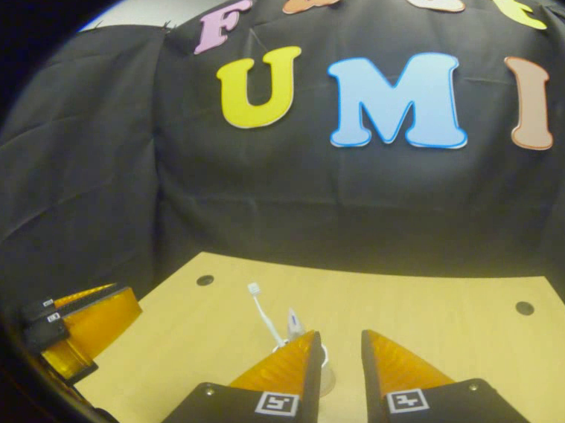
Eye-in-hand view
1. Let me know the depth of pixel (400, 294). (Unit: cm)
36.3
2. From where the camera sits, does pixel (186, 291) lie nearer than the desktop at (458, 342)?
no
